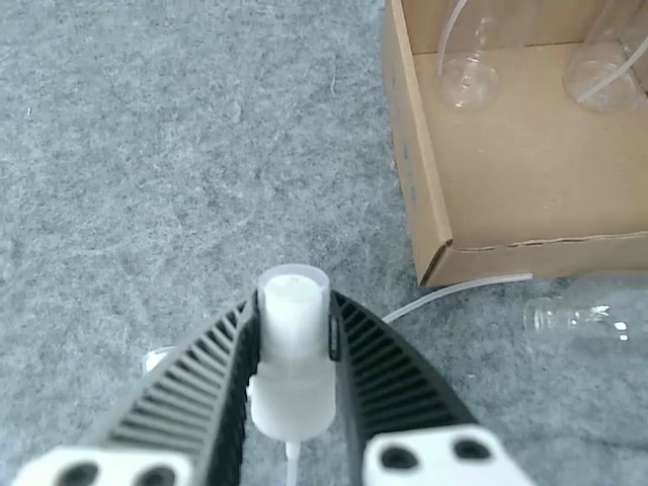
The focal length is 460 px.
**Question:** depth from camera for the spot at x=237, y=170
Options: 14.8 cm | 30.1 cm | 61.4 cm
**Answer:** 30.1 cm

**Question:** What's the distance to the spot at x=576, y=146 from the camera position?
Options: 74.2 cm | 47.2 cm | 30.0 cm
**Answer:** 30.0 cm

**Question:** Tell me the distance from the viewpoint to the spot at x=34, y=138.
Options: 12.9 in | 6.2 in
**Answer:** 12.9 in

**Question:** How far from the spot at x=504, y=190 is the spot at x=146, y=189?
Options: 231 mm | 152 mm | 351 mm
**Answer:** 231 mm

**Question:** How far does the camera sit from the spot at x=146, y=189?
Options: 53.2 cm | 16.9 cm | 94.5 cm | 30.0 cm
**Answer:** 30.0 cm

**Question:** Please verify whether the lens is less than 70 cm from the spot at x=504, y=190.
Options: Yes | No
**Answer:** Yes

